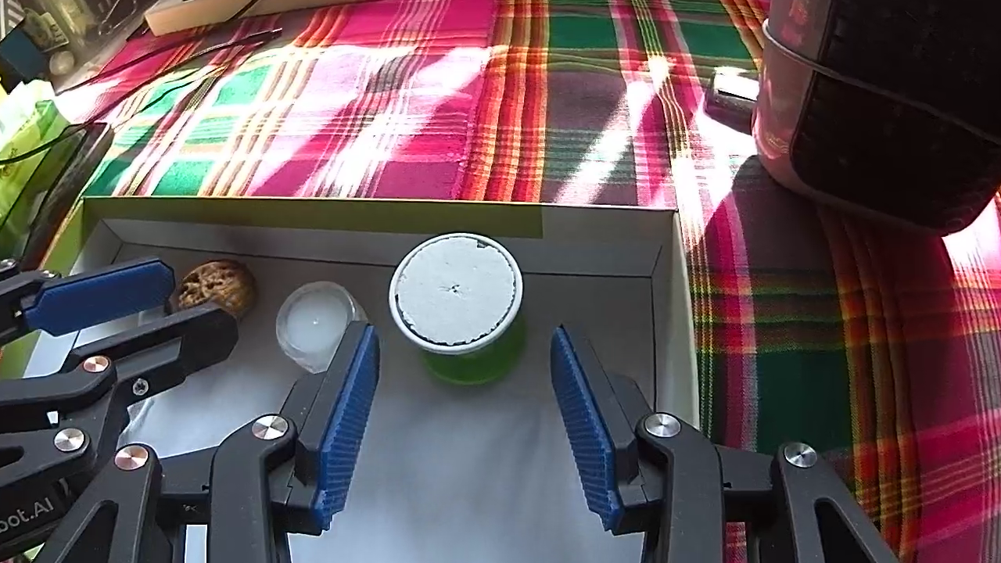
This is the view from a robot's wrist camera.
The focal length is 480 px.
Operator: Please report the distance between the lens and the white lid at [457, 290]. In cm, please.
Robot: 11.9 centimeters
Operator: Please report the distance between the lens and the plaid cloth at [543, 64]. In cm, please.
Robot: 22.1 centimeters
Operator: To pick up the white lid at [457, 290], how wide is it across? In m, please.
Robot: 0.033 meters
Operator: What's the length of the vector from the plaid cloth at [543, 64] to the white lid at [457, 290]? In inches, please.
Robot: 5.6 inches
